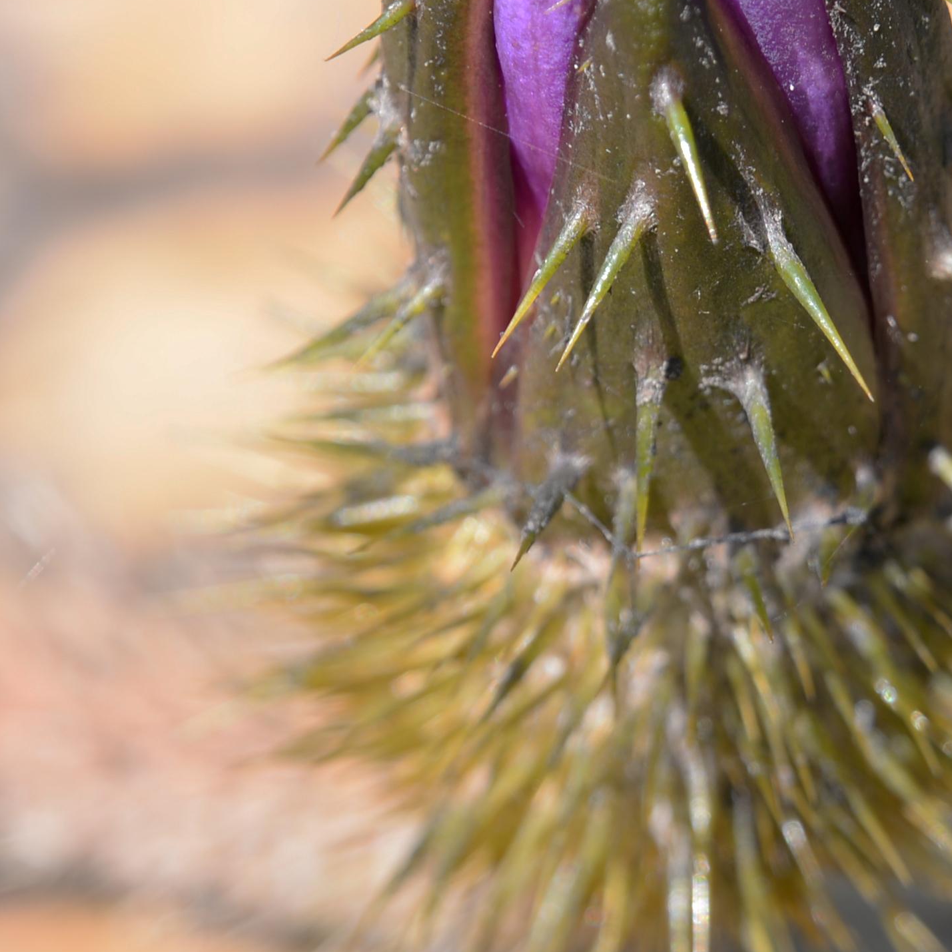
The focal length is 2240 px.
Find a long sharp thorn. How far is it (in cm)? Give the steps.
Position in the image: (809, 298)
Opposite edges: (768, 216), (873, 400)
Size in pixels = sqrt((873 - 768)^2 + (400 - 216)^2) = 212 px
True size ≈ 1.0 cm
Depth = focal length * true size / size in pixels = 2240 * 1.0 / 212 = 10.6 cm
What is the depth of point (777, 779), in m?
0.131
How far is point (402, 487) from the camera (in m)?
0.134
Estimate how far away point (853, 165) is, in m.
0.115
